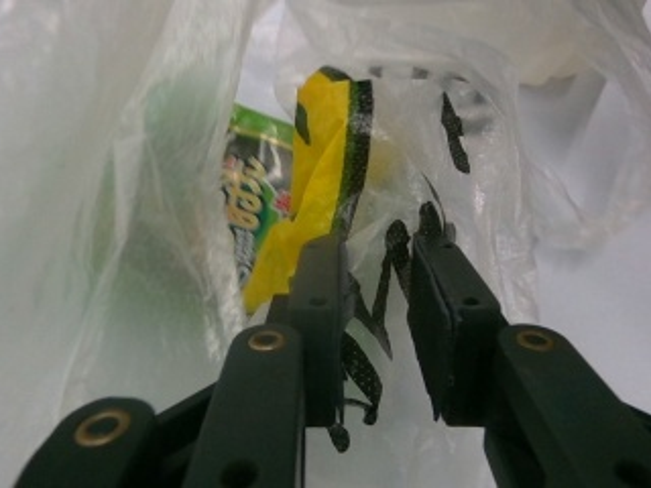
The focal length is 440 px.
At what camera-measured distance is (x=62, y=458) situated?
51mm

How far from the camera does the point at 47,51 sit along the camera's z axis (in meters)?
0.232

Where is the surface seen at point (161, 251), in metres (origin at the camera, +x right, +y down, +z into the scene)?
(-0.067, 0.003, 0.181)

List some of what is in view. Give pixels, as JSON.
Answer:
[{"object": "green packet", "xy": [253, 173]}, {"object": "yellow packet", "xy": [314, 184]}]

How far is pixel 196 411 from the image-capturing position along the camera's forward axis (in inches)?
2.70

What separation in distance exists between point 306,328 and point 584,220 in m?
0.210

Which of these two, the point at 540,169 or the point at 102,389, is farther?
the point at 540,169

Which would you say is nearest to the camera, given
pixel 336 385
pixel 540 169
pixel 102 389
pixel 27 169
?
pixel 336 385

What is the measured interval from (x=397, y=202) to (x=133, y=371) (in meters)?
0.117

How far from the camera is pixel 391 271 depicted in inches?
4.09

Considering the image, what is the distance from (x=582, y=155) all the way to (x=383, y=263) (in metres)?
0.204

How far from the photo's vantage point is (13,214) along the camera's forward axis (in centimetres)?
19.2

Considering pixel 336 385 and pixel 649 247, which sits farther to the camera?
pixel 649 247

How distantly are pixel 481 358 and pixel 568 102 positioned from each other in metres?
0.251

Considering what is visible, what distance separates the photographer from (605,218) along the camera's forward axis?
0.231 meters

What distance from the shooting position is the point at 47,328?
0.570 feet

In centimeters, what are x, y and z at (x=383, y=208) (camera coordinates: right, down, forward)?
(1.5, -0.9, 11.1)

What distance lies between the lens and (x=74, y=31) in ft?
0.789
